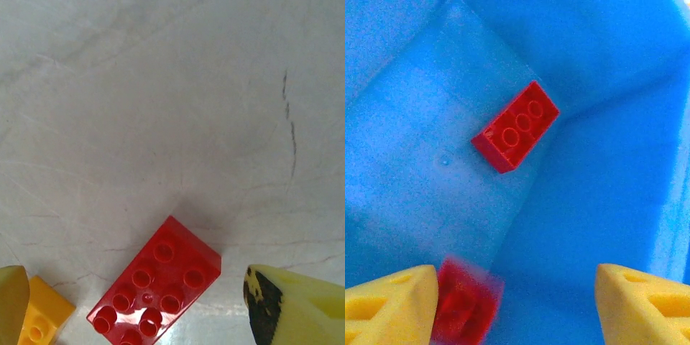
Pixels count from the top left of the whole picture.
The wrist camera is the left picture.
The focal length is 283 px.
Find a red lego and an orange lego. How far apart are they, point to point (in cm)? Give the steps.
Red lego: at (155, 288), depth ≈ 12.5 cm
Orange lego: at (46, 316), depth ≈ 14.5 cm
Gap across the image ≈ 5.9 cm
Depth gap = 14.5 - 12.5 = 2.0 cm
Distance = sqrt(gap across the image^2 + depth gap^2) = sqrt(5.9^2 + 2.0^2) = 6.2 cm
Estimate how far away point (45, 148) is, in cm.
15.8
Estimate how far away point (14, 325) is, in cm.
8.4
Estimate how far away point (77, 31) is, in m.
0.146
